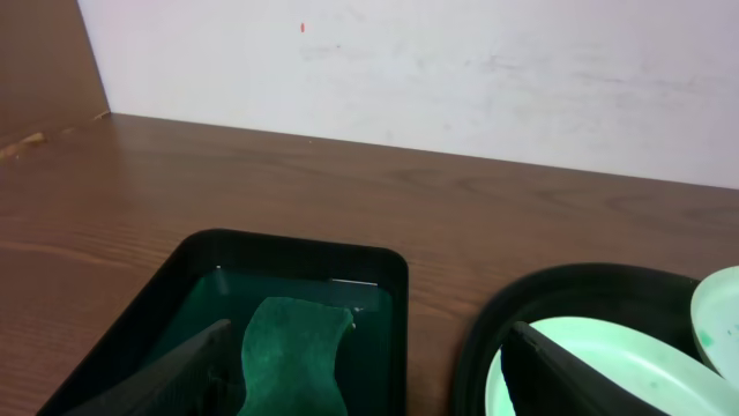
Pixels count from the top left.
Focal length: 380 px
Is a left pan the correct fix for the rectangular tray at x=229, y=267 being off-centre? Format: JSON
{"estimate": "yes"}
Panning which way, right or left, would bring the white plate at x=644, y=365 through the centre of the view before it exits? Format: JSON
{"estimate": "right"}
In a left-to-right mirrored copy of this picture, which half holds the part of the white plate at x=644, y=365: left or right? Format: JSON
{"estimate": "left"}
